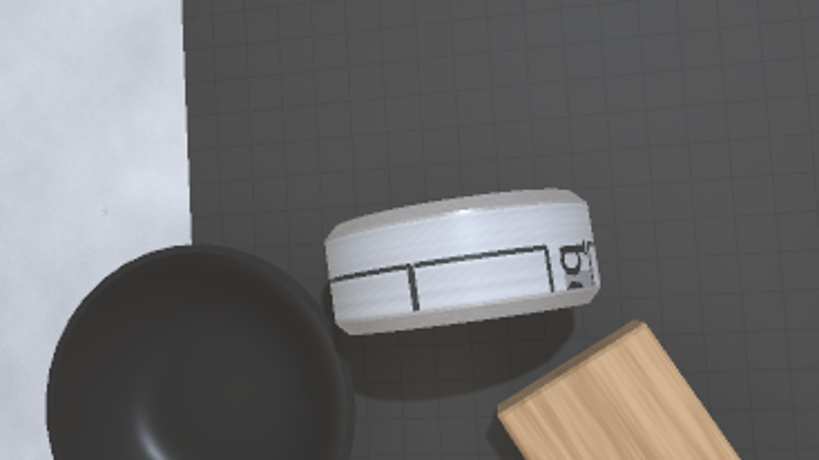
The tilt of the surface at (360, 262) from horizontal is 40°.
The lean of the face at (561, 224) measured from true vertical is 40°.
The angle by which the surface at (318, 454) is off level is 49°.
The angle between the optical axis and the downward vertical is 8°.
